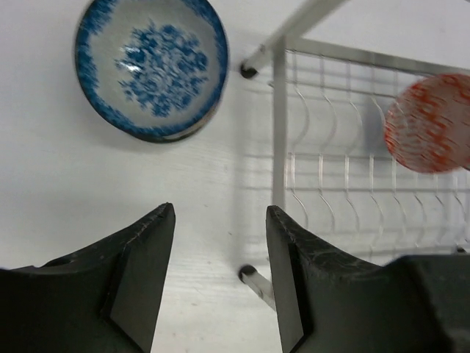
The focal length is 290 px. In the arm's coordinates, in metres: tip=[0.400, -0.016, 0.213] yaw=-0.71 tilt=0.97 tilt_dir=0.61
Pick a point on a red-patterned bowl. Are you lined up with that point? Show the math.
Red-patterned bowl: pixel (428, 118)
Going straight down, the gripper lands at: (167, 199)
Offset right in the picture: about 0.316 m
Offset up in the picture: about 0.106 m
Picture right, in the arm's axes = (cos(yaw), sin(yaw)) = (cos(-0.71), sin(-0.71)) = (0.758, -0.652)
Picture up, in the arm's axes = (-sin(yaw), cos(yaw)) = (0.652, 0.758)
Move = offset right * picture right + offset up * picture up = 0.316 * (0.758, -0.652) + 0.106 * (0.652, 0.758) = (0.309, -0.126) m
Goal = tip + move = (0.400, -0.016) + (0.309, -0.126) = (0.709, -0.142) m
Distance to move = sqrt(0.309^2 + (-0.126)^2) = 0.334 m
Lined up (within 0.02 m)? 0.334 >= 0.02, so no
